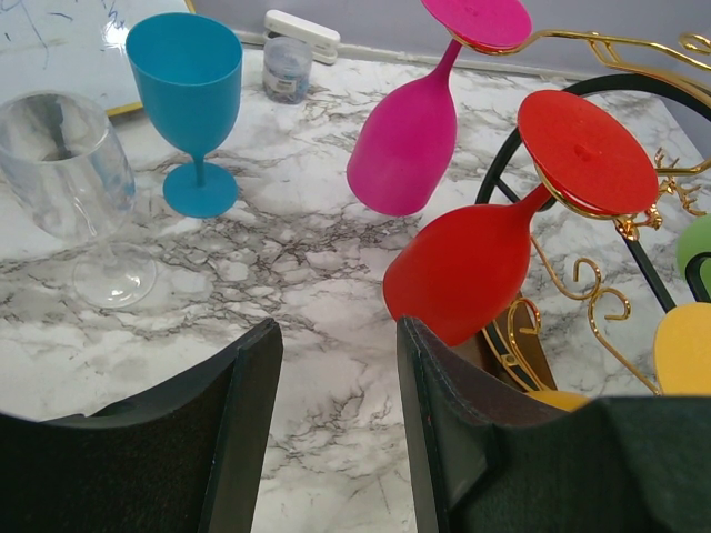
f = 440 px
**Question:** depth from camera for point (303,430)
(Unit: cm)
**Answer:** 37.0 centimeters

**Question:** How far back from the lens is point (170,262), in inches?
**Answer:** 16.2 inches

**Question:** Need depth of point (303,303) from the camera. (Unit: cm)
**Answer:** 42.6 centimeters

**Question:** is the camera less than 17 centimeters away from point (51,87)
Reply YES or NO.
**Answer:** NO

